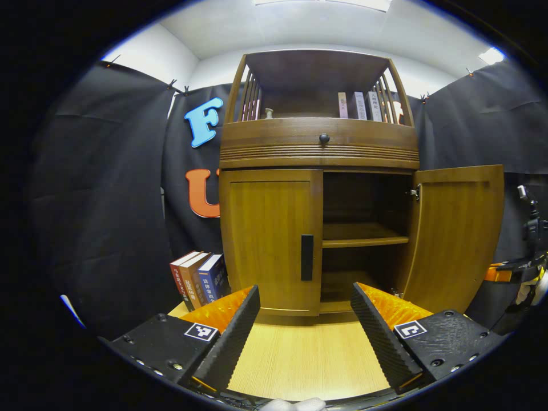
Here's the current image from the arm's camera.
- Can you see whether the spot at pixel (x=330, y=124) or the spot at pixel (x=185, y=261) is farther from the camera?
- The spot at pixel (x=185, y=261).
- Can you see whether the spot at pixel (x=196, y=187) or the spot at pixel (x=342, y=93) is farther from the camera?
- The spot at pixel (x=196, y=187).
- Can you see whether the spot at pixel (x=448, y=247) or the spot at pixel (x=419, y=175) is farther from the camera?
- The spot at pixel (x=419, y=175).
